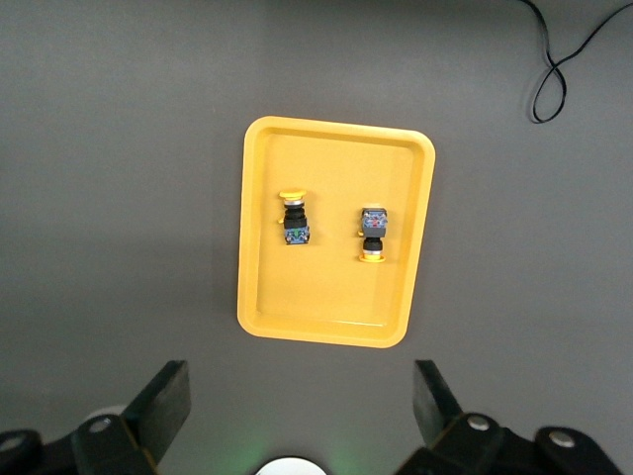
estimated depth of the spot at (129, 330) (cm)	63.9
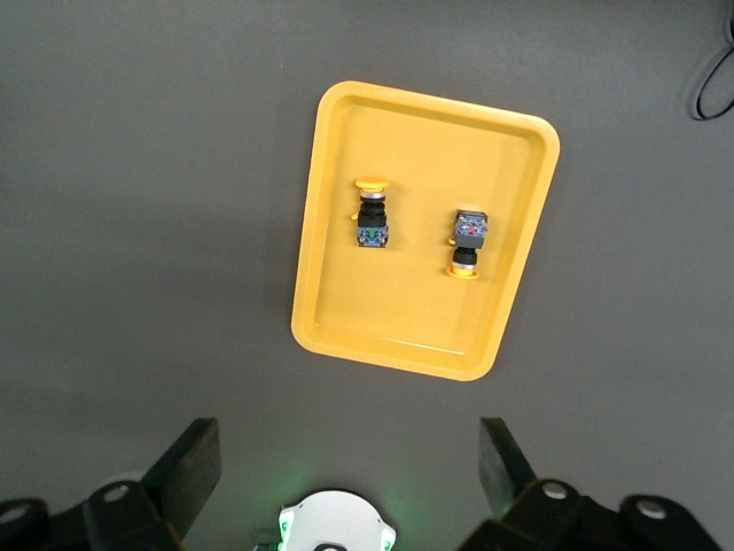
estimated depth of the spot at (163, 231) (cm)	57.5
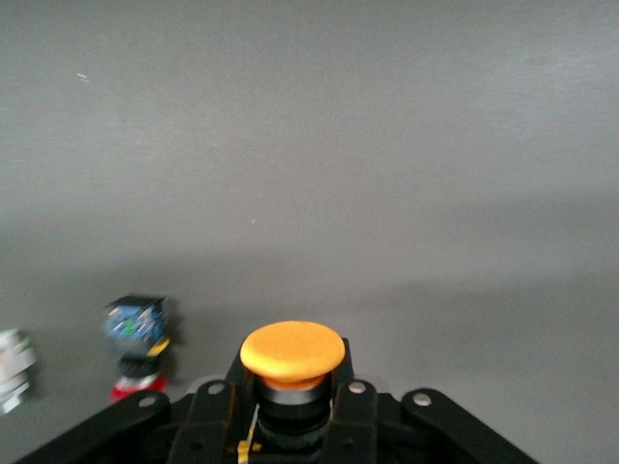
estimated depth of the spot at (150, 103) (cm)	27.7
